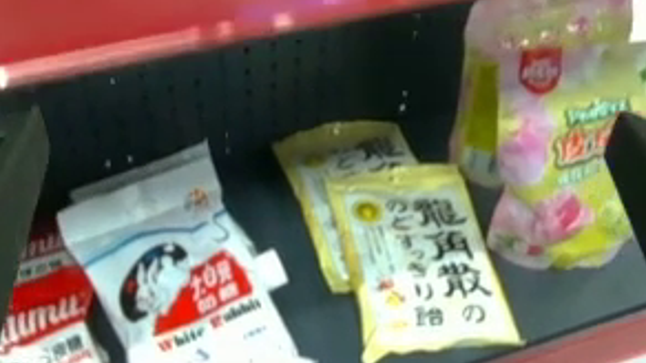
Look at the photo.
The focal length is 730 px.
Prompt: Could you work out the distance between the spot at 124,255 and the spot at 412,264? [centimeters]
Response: roughly 24.1 centimeters

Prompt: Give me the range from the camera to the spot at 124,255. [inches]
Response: roughly 23.3 inches

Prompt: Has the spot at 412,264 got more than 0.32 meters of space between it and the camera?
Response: yes

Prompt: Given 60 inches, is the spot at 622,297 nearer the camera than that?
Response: yes

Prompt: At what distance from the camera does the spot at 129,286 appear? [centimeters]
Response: roughly 57.5 centimeters

